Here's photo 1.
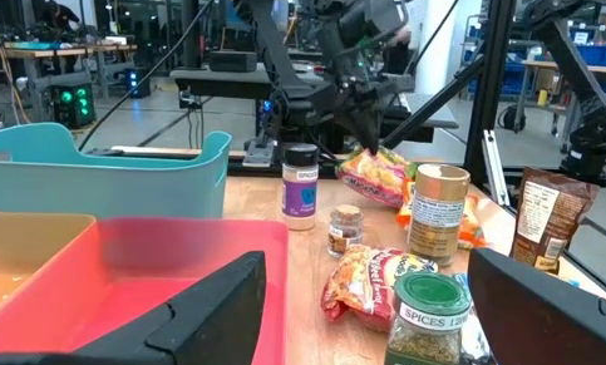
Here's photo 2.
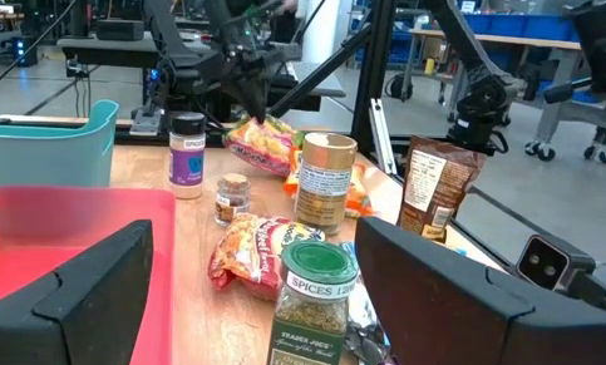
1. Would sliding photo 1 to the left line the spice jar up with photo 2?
Yes.
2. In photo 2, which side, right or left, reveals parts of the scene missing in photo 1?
Right.
